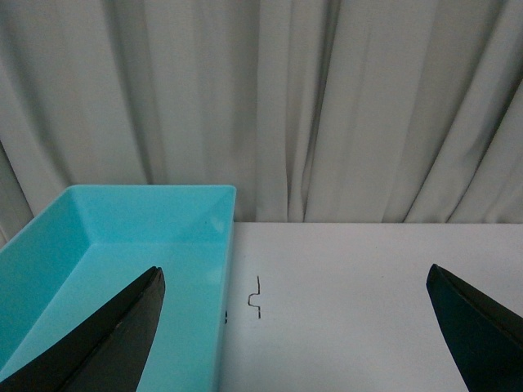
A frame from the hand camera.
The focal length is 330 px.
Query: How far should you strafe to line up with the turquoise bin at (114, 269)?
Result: Seen from the wrist camera, the turquoise bin at (114, 269) is offset from the fingertips by 21.7 centimetres to the left.
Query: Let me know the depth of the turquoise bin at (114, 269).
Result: From where the picture was taken, the turquoise bin at (114, 269) is about 46.3 centimetres away.
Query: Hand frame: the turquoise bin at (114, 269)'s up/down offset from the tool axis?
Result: The up/down move of the end effector in its own frame that lines it up with the turquoise bin at (114, 269) is 24.8 centimetres down.
